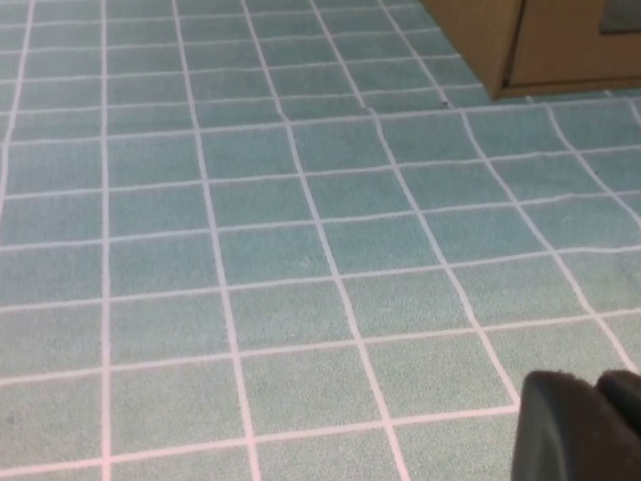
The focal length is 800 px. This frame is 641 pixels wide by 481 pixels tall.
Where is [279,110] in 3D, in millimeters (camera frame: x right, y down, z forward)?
(-23, -72, 447)

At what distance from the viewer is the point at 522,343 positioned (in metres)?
0.32

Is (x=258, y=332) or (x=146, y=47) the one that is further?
(x=146, y=47)

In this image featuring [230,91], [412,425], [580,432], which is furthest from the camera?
[230,91]

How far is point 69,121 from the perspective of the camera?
0.43m

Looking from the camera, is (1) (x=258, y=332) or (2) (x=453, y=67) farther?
(2) (x=453, y=67)

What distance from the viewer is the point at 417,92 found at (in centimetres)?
47.1

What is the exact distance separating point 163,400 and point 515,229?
0.594ft

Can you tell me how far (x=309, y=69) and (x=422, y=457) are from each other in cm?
28.2

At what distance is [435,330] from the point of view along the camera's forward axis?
1.044ft

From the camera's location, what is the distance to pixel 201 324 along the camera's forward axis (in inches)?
12.31

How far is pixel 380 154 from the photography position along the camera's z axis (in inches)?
16.40

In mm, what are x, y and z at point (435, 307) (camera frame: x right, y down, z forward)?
(47, 27, 329)

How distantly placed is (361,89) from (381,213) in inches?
4.72

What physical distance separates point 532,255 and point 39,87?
11.25 inches

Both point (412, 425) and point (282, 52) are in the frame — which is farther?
point (282, 52)

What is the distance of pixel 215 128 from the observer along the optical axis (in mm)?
429

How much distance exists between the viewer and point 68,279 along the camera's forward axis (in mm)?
328

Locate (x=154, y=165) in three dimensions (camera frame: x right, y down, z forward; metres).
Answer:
(-0.083, -0.037, 0.398)

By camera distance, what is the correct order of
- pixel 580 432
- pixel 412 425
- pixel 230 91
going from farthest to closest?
pixel 230 91 → pixel 412 425 → pixel 580 432

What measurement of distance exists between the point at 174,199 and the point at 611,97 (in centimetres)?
26.1

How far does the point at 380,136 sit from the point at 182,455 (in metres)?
0.22

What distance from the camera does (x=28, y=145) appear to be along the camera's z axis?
40.6cm
